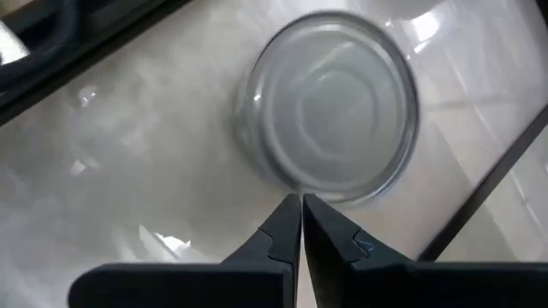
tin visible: 1
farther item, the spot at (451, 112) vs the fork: Not in this picture
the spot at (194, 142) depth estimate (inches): 5.3
